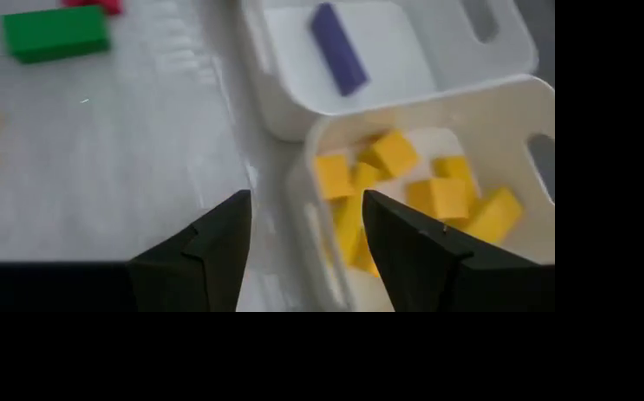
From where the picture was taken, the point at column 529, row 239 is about 8.8 in away.
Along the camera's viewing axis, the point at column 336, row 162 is 7.6 in out.
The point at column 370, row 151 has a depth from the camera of 8.3 in.
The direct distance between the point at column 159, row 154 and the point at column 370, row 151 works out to 6.1 in.
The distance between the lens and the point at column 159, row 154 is 7.9 in.
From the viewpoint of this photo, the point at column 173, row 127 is 8.2 in away.
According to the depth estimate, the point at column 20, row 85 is 7.5 in from the camera.
